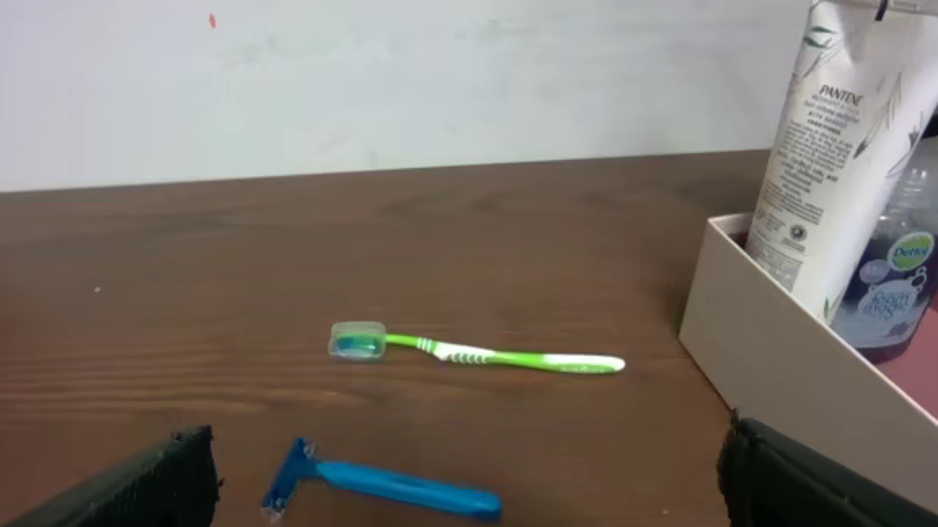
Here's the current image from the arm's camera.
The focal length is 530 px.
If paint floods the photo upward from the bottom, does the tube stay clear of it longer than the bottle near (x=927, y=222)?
Yes.

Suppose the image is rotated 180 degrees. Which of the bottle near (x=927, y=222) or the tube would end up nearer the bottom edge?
The tube.

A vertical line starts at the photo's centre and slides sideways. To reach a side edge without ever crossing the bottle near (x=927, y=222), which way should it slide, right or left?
Left.

